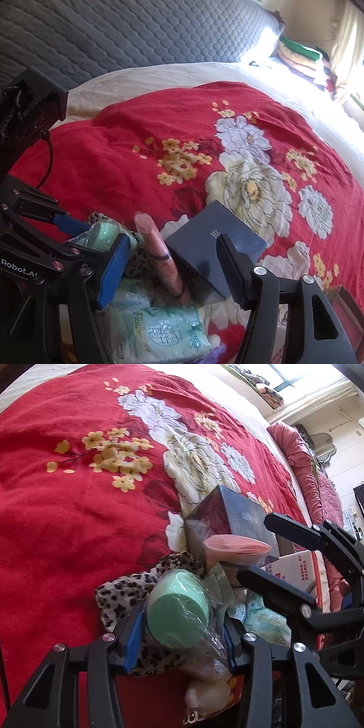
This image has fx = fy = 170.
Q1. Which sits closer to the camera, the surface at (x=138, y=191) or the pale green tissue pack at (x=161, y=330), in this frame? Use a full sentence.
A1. The surface at (x=138, y=191) and the pale green tissue pack at (x=161, y=330) differ in depth, and the closer of them is the pale green tissue pack at (x=161, y=330).

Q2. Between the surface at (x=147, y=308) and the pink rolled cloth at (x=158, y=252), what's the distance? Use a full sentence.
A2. A straight line from the surface at (x=147, y=308) to the pink rolled cloth at (x=158, y=252) would be 5.3 centimetres long.

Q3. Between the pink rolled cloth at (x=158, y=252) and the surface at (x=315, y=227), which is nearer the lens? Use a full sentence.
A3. Comparing the surface at (x=315, y=227) and the pink rolled cloth at (x=158, y=252), the smaller distance from the camera belongs to the pink rolled cloth at (x=158, y=252).

